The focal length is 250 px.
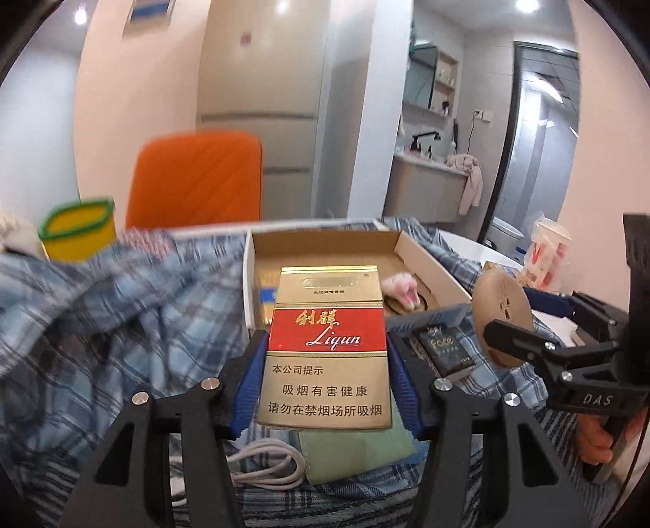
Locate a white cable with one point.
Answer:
[298, 466]

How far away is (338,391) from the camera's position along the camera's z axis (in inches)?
3.69

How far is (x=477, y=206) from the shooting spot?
68.11 inches

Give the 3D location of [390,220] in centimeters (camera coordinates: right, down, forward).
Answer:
(15.0, -11.4, 54.1)

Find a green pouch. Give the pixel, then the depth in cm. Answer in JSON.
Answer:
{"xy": [358, 451], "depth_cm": 12.5}

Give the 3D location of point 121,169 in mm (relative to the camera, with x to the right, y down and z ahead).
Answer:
(-1228, -620, 1050)

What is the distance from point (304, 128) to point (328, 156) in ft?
1.804

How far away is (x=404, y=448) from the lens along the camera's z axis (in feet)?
0.390

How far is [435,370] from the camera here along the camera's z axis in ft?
0.655

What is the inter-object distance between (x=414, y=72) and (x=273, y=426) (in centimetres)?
211.7

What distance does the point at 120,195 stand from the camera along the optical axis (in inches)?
44.36

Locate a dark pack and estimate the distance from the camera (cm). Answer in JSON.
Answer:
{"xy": [445, 349], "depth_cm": 21.4}

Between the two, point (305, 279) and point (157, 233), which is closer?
point (305, 279)

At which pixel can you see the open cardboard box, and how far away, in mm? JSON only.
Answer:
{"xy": [320, 238], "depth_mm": 361}

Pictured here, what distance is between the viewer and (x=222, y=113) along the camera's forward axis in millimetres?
782

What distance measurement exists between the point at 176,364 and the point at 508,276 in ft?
0.933

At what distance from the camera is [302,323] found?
116mm

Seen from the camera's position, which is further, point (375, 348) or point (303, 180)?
point (303, 180)

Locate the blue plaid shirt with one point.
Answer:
(101,317)

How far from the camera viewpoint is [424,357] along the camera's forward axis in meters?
0.218

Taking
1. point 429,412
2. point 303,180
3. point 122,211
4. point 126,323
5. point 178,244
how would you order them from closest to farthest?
1. point 429,412
2. point 126,323
3. point 178,244
4. point 303,180
5. point 122,211

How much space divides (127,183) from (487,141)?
8.556 feet

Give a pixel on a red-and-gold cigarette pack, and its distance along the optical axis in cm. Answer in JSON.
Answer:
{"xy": [325, 390], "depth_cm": 9.4}
